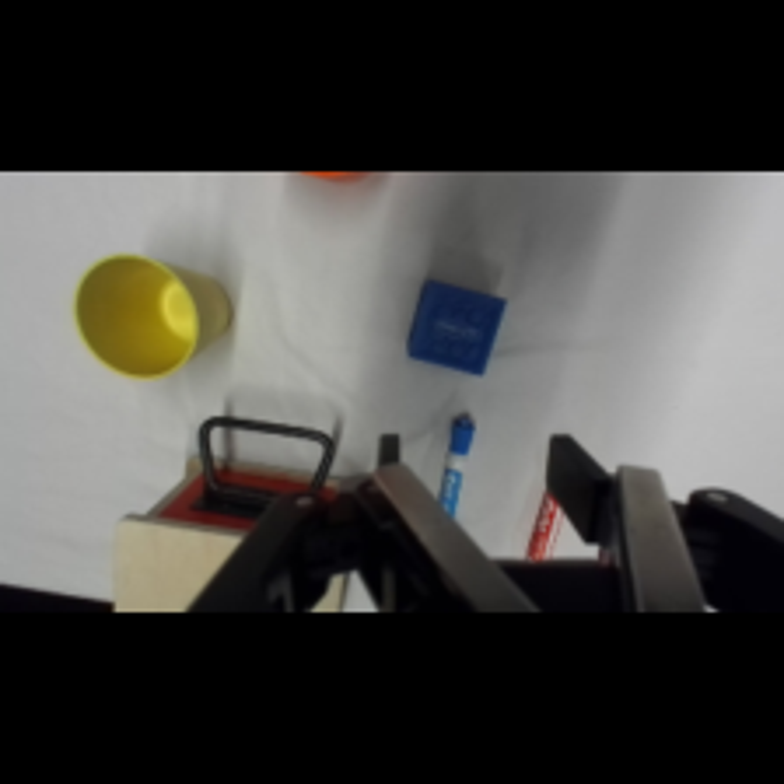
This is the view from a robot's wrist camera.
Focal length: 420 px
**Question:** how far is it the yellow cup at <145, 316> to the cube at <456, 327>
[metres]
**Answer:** About 0.234 metres.

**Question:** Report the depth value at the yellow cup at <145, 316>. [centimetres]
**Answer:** About 32.1 centimetres.

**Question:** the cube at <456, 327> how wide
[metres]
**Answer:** About 0.057 metres.

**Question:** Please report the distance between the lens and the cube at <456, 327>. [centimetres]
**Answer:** About 28.3 centimetres.

